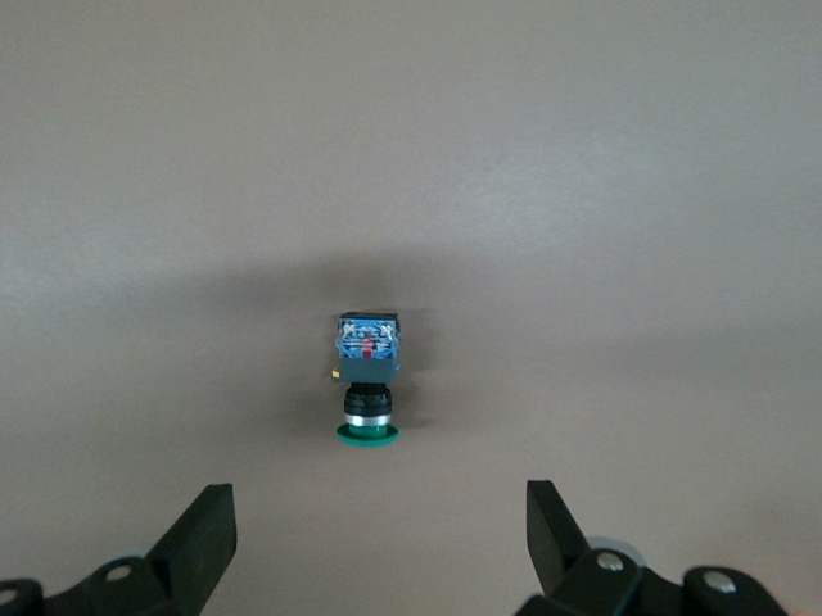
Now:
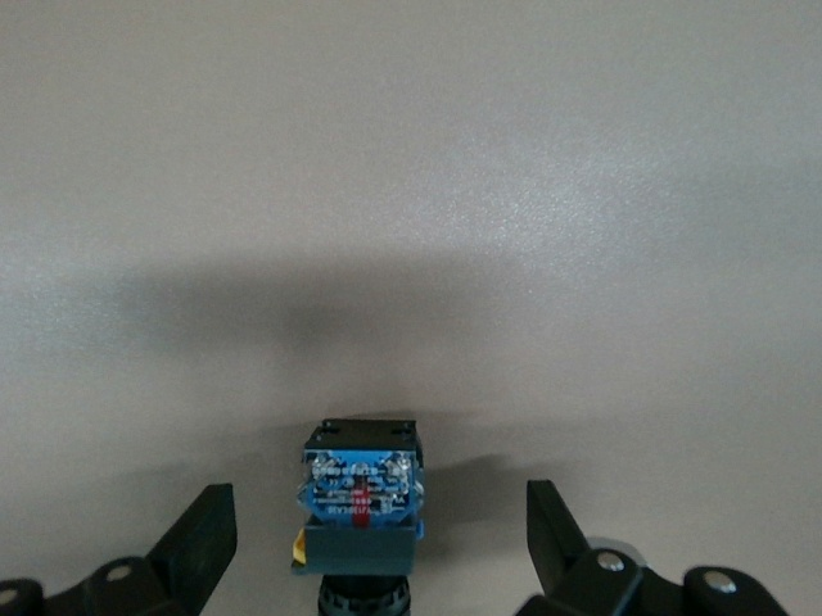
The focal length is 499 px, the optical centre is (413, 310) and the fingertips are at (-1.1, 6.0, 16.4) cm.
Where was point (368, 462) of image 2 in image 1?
[371, 325]
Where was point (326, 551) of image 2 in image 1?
[350, 370]
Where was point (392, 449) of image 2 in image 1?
[383, 319]
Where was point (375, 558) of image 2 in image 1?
[374, 374]
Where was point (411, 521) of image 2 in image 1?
[392, 356]
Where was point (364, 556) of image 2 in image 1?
[368, 372]
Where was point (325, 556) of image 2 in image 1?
[349, 372]
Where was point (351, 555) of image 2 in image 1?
[362, 371]
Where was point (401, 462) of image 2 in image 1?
[388, 326]
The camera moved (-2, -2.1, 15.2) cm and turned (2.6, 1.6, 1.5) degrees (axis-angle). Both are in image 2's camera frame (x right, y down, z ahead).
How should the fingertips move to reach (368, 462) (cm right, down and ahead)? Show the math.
Same point in image 1: (371, 325)
Lens distortion: small
With the camera's turn undone = (371, 325) rotated by (-2.6, -1.6, -1.5) degrees = (358, 349)
Disparity in y = 349 - 462 = -113 px
Pixels from centre = 349 - 310 = 39 px
Depth = (focal length * move down - pixels from centre * move ahead) / disparity = (499 * (-2.1) - 39 * 15.2) / (-113) = (-1047.9 - 592.8) / (-113) = -1640.7 / (-113) = 14.5 cm
Right of the camera = (x - centre x) * depth / focal length = (368 - 413) * 14.5 / 499 = -1.3 cm
Down from the camera = (y - centre y) * depth / focal length = (462 - 310) * 14.5 / 499 = 4.4 cm
Offset = (right, down, depth) - fingertips = (-1.3, 4.4, 14.5) - (-1.1, 6.0, 16.4) = (-0.2, -1.6, -1.9) cm
Would the fingertips close on that exact spot? maybe
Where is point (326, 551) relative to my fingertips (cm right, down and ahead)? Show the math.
Same point in image 1: (350, 370)
Lens distortion: small
With the camera's turn undone = (350, 370) rotated by (-2.6, -1.6, -1.5) degrees = (337, 395)
Disparity in y = 395 - 551 = -156 px
Pixels from centre = 395 - 310 = 85 px
Depth = (focal length * move down - pixels from centre * move ahead) / disparity = (499 * (-2.1) - 85 * 15.2) / (-156) = (-1047.9 - 1292) / (-156) = -2339.9 / (-156) = 15.0 cm
Right of the camera = (x - centre x) * depth / focal length = (326 - 413) * 15.0 / 499 = -2.6 cm
Down from the camera = (y - centre y) * depth / focal length = (551 - 310) * 15.0 / 499 = 7.2 cm
Offset = (right, down, depth) - fingertips = (-2.6, 7.2, 15.0) - (-1.1, 6.0, 16.4) = (-1.5, 1.2, -1.4) cm
Would the fingertips close on that exact spot? maybe
